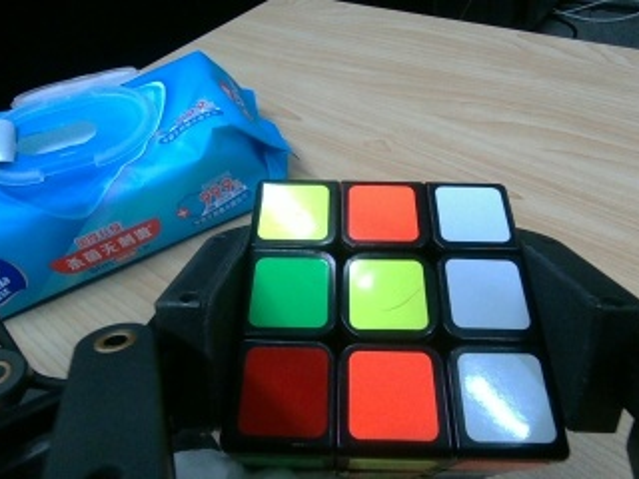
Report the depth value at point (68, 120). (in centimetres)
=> 27.1cm
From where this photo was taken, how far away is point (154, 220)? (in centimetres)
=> 24.3cm
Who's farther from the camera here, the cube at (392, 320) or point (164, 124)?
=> point (164, 124)
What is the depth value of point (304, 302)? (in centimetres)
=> 7.3cm
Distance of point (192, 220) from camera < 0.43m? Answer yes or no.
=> yes
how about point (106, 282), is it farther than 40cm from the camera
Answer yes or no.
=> no
